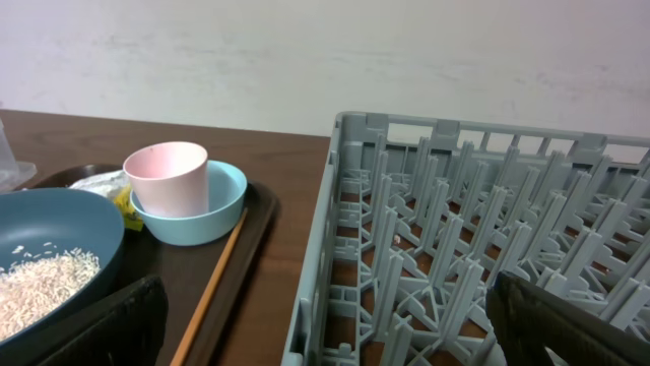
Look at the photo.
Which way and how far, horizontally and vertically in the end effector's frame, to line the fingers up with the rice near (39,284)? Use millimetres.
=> left: 248 / down: 129
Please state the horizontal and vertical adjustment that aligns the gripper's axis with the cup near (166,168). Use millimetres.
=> left: 167 / down: 61
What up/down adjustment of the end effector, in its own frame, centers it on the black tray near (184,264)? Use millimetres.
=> down: 137
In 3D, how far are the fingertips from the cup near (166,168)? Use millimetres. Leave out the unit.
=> 307
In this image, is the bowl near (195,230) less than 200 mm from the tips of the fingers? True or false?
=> False.
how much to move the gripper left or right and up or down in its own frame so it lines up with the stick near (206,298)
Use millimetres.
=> left: 101 / down: 140
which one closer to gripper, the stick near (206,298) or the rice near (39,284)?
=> stick
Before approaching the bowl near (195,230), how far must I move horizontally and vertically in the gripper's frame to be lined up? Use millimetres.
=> left: 127 / down: 109
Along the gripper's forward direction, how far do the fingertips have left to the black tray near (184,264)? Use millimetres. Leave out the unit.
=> 186
